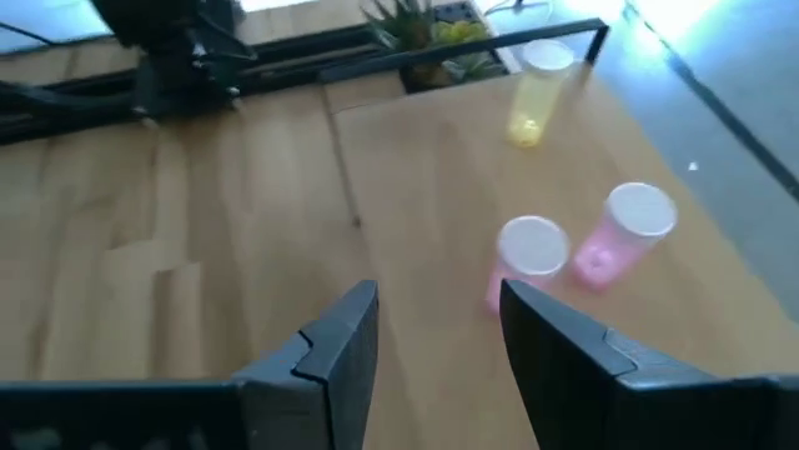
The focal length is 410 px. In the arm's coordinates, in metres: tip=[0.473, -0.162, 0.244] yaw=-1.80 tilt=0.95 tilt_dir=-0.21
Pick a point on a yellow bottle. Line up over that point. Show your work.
Yellow bottle: pixel (547, 56)
Where the gripper would land: (435, 380)
Gap right in the picture: about 0.064 m
Gap up in the picture: about 0.149 m
Picture right, in the arm's axes = (cos(yaw), sin(yaw)) = (cos(-1.80), sin(-1.80)) = (-0.227, -0.974)
Picture up, in the arm's axes = (-sin(yaw), cos(yaw)) = (0.974, -0.227)
Move = gap right * picture right + gap up * picture up = 0.064 * (-0.227, -0.974) + 0.149 * (0.974, -0.227) = (0.131, -0.096) m
New position = tip + move = (0.473, -0.162) + (0.131, -0.096) = (0.604, -0.258) m
Length of the move = sqrt(0.131^2 + (-0.096)^2) = 0.162 m
Lined up already (within 0.02 m)? 0.162 >= 0.02, so no
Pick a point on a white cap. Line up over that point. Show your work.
White cap: pixel (533, 241)
Where the gripper would land: (435, 380)
Gap right in the picture: about 0.038 m
Gap up in the picture: about 0.039 m
Picture right, in the arm's axes = (cos(yaw), sin(yaw)) = (cos(-1.80), sin(-1.80)) = (-0.227, -0.974)
Picture up, in the arm's axes = (-sin(yaw), cos(yaw)) = (0.974, -0.227)
Move = gap right * picture right + gap up * picture up = 0.038 * (-0.227, -0.974) + 0.039 * (0.974, -0.227) = (0.029, -0.046) m
New position = tip + move = (0.473, -0.162) + (0.029, -0.046) = (0.502, -0.208) m
Length of the move = sqrt(0.029^2 + (-0.046)^2) = 0.054 m
Lined up already (within 0.02 m)? 0.054 >= 0.02, so no
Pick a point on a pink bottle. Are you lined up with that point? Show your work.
Pink bottle: pixel (639, 219)
Where the gripper would land: (435, 380)
Gap right in the picture: about 0.082 m
Gap up in the picture: about 0.047 m
Picture right, in the arm's axes = (cos(yaw), sin(yaw)) = (cos(-1.80), sin(-1.80)) = (-0.227, -0.974)
Picture up, in the arm's axes = (-sin(yaw), cos(yaw)) = (0.974, -0.227)
Move = gap right * picture right + gap up * picture up = 0.082 * (-0.227, -0.974) + 0.047 * (0.974, -0.227) = (0.027, -0.091) m
New position = tip + move = (0.473, -0.162) + (0.027, -0.091) = (0.500, -0.253) m
Length of the move = sqrt(0.027^2 + (-0.091)^2) = 0.095 m
Lined up (within 0.02 m)? 0.095 >= 0.02, so no
